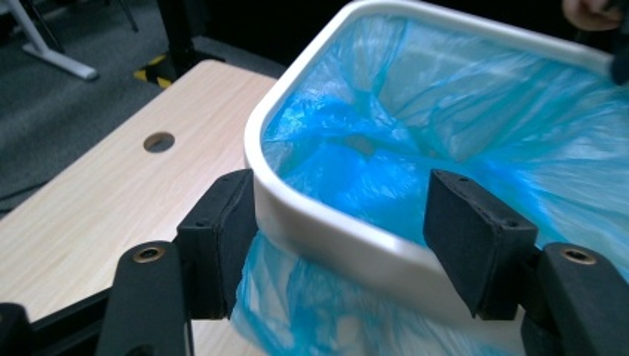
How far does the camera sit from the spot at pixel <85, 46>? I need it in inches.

71.5

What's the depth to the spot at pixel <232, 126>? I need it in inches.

22.2

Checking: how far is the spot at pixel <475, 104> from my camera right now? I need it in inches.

9.0

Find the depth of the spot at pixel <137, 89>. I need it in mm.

1595

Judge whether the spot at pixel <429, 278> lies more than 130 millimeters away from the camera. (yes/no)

No

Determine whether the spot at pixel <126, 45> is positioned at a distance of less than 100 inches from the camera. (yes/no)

Yes

